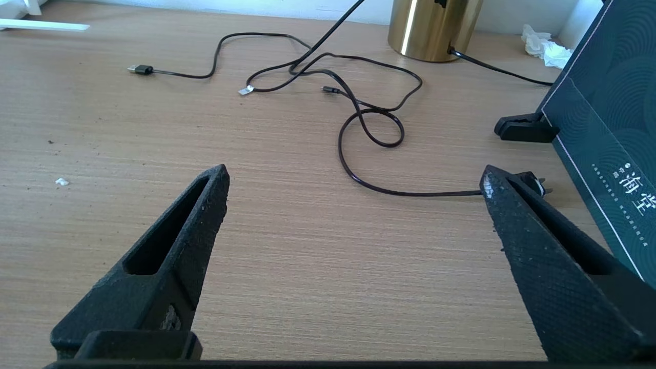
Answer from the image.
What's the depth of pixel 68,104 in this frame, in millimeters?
377
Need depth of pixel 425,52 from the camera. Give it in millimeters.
472
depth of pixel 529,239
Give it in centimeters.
8.9
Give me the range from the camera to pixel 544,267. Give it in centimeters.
8.3
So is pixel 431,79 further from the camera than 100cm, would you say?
No
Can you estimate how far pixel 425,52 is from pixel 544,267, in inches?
17.7
